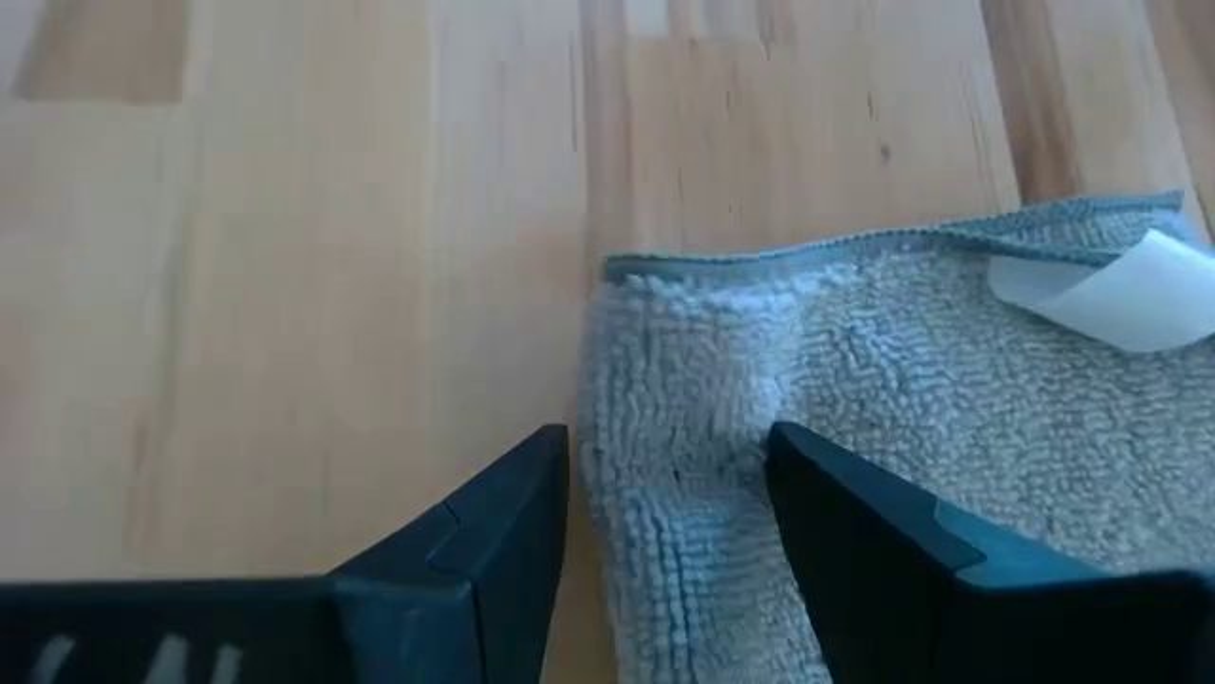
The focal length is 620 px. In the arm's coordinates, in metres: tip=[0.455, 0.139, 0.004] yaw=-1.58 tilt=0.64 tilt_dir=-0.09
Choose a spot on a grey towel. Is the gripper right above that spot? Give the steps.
Grey towel: at (849, 335)
Spot straight below the gripper: (668, 450)
Gap right in the picture ≈ 0.038 m
Gap up in the picture ≈ 0.024 m
Picture right, in the arm's axes = (cos(yaw), sin(yaw)) = (cos(-1.58), sin(-1.58)) = (-0.009, -1.000)
Picture up, in the arm's axes = (-sin(yaw), cos(yaw)) = (1.000, -0.009)
Move = gap right × picture right + gap up × picture up = 0.038 × (-0.009, -1.000) + 0.024 × (1.000, -0.009) = (0.024, -0.038) m
New position = tip + move = (0.455, 0.139) + (0.024, -0.038) = (0.479, 0.101) m
Length of the move = √(0.024² + (-0.038)²) = 0.045 m
Lined up (within 0.02 m)? 0.045 ≥ 0.02, so no
